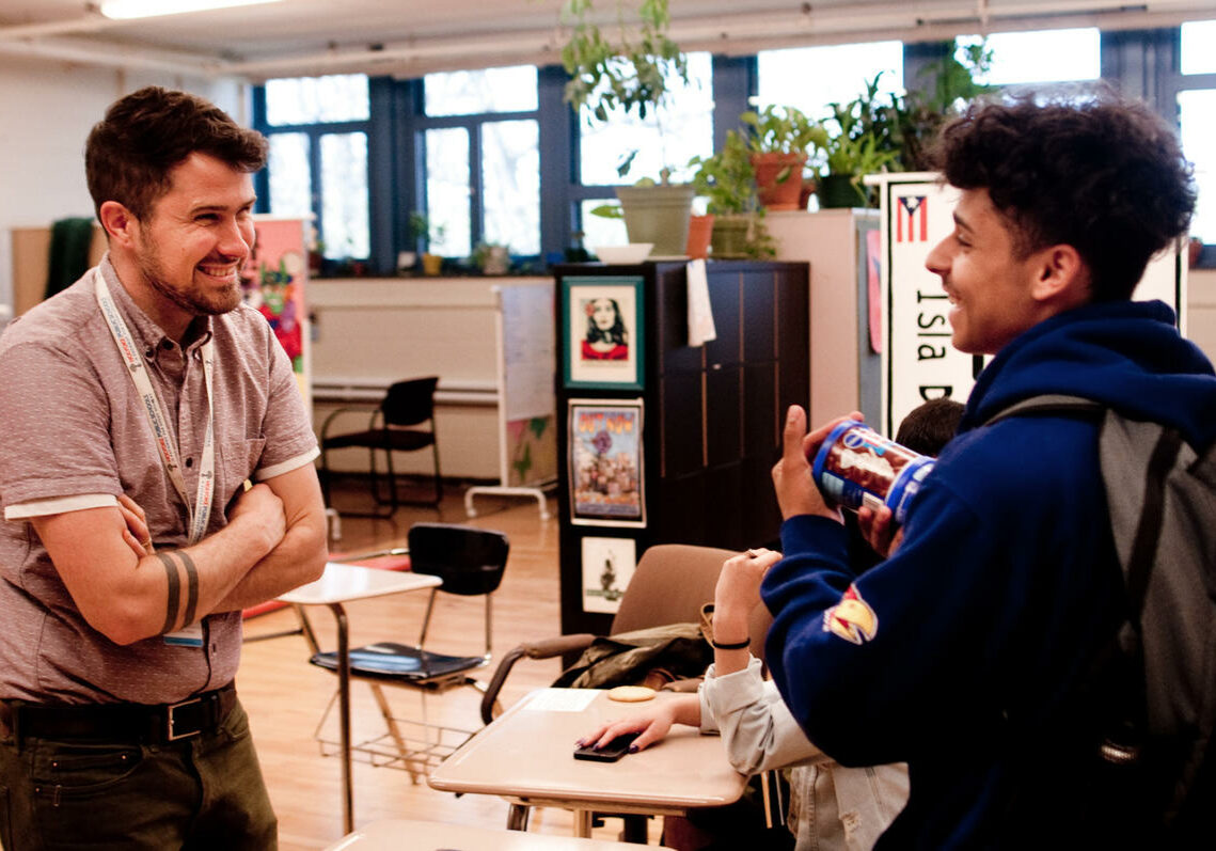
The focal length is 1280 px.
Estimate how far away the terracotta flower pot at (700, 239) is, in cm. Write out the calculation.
Opposite edges: (703, 214), (697, 259)
Actual size ≈ 20.3 cm
Size in pixels = √((703 - 697)² + (259 - 214)²) = 45 px
Depth = focal length · actual size / size in pixels = 1280 · 20.3 / 45 = 577.4 cm
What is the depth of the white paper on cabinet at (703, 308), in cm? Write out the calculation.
Opposite edges: (699, 258), (701, 346)
Actual size ≈ 36.9 cm
Size in pixels = √((701 - 699)² + (346 - 258)²) = 88 px
Depth = focal length · actual size / size in pixels = 1280 · 36.9 / 88 = 536.7 cm
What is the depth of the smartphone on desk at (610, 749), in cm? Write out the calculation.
Opposite edges: (573, 752), (639, 736)
Actual size ≈ 11.5 cm
Size in pixels = √((639 - 573)² + (752 - 736)²) = 68 px
Depth = focal length · actual size / size in pixels = 1280 · 11.5 / 68 = 216.5 cm
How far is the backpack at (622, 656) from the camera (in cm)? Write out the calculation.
Opposite edges: (555, 680), (713, 656)
Actual size ≈ 35.2 cm
Size in pixels = √((713 - 555)² + (680 - 656)²) = 160 px
Depth = focal length · actual size / size in pixels = 1280 · 35.2 / 160 = 281.6 cm
